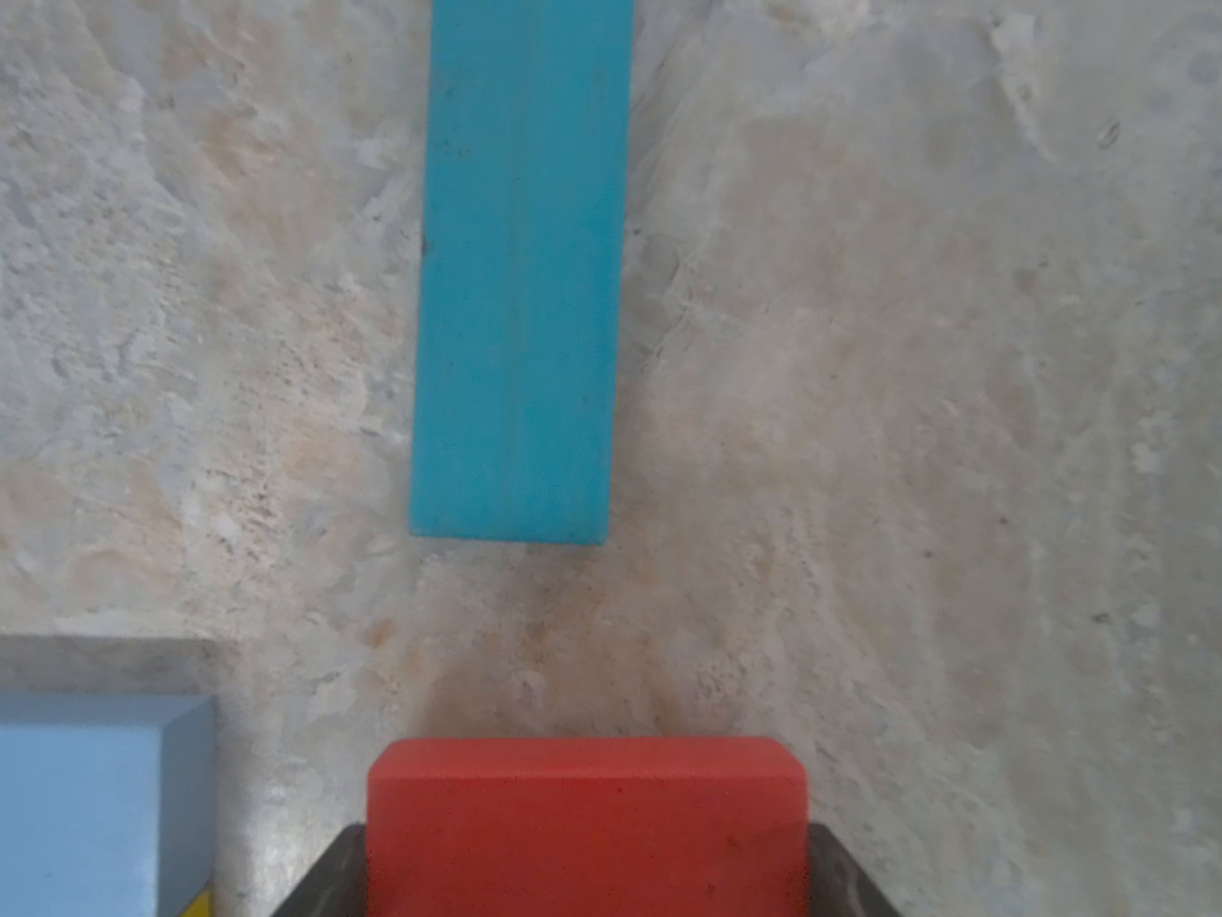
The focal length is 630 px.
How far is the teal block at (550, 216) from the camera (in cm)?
9.1
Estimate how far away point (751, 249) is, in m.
0.108
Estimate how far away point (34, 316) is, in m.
0.104
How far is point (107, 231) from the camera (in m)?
0.105
